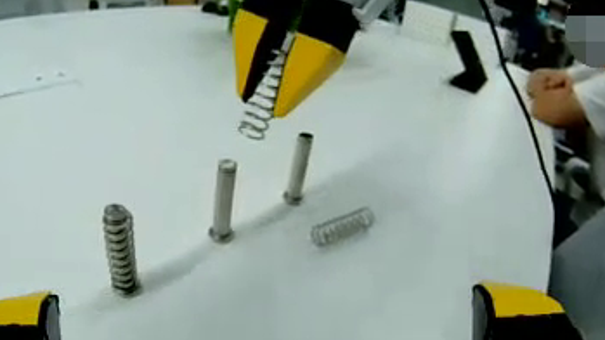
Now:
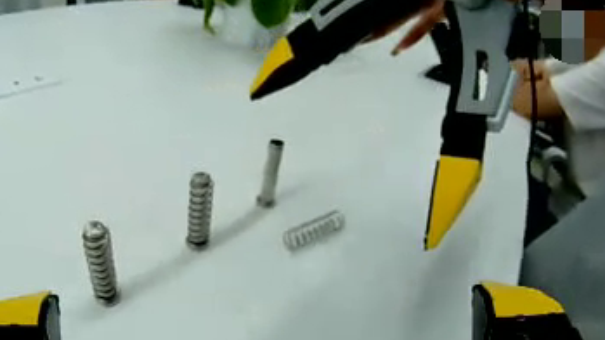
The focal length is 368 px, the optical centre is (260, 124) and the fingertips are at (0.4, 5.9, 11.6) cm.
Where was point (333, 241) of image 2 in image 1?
[362, 239]
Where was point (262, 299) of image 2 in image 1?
[286, 295]
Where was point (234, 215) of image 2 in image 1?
[260, 210]
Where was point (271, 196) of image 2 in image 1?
[298, 192]
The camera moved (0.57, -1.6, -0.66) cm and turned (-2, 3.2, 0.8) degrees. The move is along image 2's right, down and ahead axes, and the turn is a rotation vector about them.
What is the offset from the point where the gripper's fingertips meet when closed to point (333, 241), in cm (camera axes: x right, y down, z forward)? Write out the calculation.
Same point in image 1: (362, 239)
Lens distortion: small
With the camera's turn undone = (362, 239) rotated by (2, -3.2, -0.8) degrees = (341, 222)
Disparity in y = 222 - 241 = -19 px
Pixels from centre = 222 - 124 = 98 px
Depth = (focal length * move down - pixels from centre * move ahead) / disparity = (368 * (-1.6) - 98 * (-0.66)) / (-19) = (-588.8 - (-64.68)) / (-19) = -524.12 / (-19) = 27.6 cm
Right of the camera ~ 5.8 cm
Down from the camera ~ 9.2 cm
From the fingertips = (right, down, depth) - fingertips = (5.8, 9.2, 27.6) - (0.4, 5.9, 11.6) = (5.4, 3.3, 16.0) cm
Between the fingers? no
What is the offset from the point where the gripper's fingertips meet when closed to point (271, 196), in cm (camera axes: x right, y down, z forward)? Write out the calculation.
Same point in image 1: (298, 192)
Lens distortion: small
With the camera's turn undone = (298, 192) rotated by (2, -3.2, -0.8) degrees = (278, 178)
Disparity in y = 178 - 196 = -18 px
Pixels from centre = 178 - 124 = 54 px
Depth = (focal length * move down - pixels from centre * move ahead) / disparity = (368 * (-1.6) - 54 * (-0.66)) / (-18) = (-588.8 - (-35.64)) / (-18) = -553.16 / (-18) = 30.7 cm
Right of the camera = (x - centre x) * depth / focal length = (271 - 260) * 30.7 / 368 = 0.9 cm
Down from the camera = (y - centre y) * depth / focal length = (196 - 124) * 30.7 / 368 = 6.0 cm
From the fingertips = (right, down, depth) - fingertips = (0.9, 6.0, 30.7) - (0.4, 5.9, 11.6) = (0.5, 0.1, 19.1) cm
Between the fingers? no
